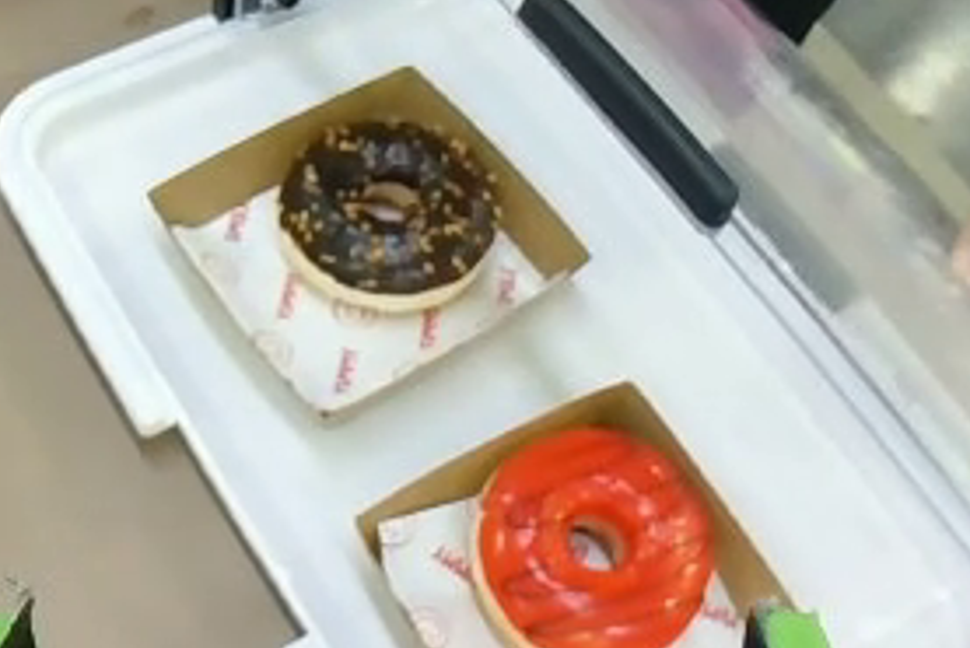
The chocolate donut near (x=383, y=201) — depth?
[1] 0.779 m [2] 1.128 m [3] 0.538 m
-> 3
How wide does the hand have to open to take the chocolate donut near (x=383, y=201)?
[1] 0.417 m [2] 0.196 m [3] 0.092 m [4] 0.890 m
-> 3
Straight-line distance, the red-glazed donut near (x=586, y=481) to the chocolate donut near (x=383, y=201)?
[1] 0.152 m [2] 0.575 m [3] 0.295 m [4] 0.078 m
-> 1
